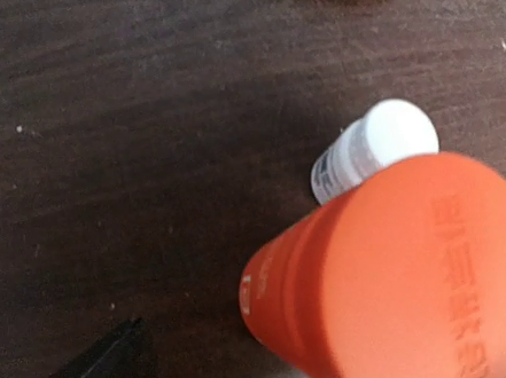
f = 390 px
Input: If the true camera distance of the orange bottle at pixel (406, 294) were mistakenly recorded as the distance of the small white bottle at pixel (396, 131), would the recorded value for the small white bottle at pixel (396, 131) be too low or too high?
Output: Too low
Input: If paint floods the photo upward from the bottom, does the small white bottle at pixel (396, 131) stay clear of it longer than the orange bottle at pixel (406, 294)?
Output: Yes
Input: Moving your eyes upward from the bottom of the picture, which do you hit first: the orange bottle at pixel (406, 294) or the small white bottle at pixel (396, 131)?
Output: The orange bottle
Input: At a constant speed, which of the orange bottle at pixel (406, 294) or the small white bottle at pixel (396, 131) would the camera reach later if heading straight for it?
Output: The small white bottle
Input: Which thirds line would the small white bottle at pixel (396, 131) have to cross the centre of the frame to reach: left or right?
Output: Left
